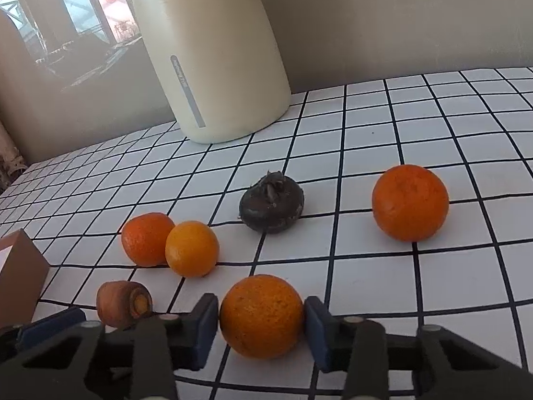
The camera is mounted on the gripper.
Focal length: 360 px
Prompt: If a radar at the camera scanned the scene, which of the orange at x=260, y=314 or the cream thermos jug would give the longer echo delay?
A) the cream thermos jug
B) the orange
Response: A

Prompt: In the OpenGL convention, where the camera looks down the negative z axis, which object has the more negative z value, the cream thermos jug or the orange at x=260, y=314?
A) the cream thermos jug
B) the orange
Response: A

